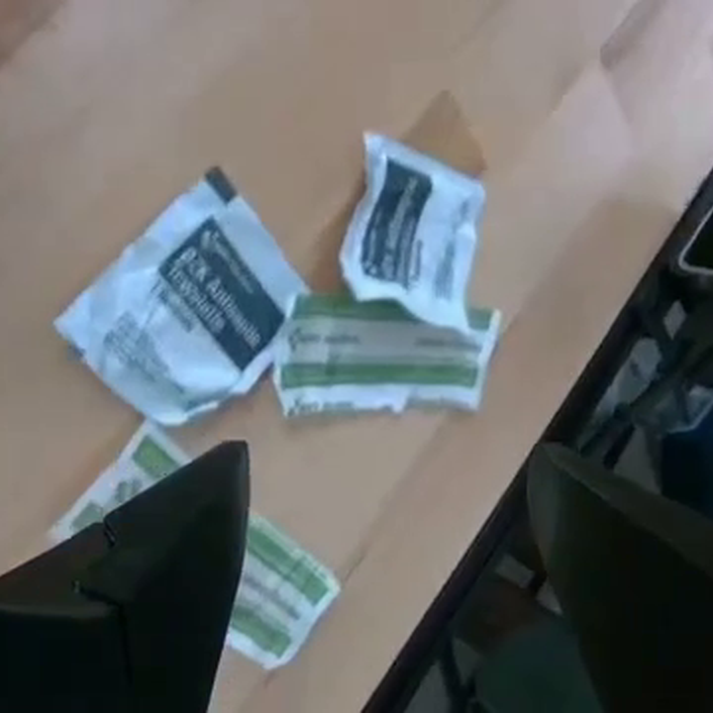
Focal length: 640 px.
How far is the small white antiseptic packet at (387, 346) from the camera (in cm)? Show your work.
Actual size ~ 3.4 cm
Opposite edges: (387, 302), (387, 408)
Size in pixels = 408 - 302 = 106 px
Depth = focal length * actual size / size in pixels = 640 * 3.4 / 106 = 20.5 cm
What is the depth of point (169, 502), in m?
0.079
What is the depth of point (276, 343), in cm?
17.3
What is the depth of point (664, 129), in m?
0.266
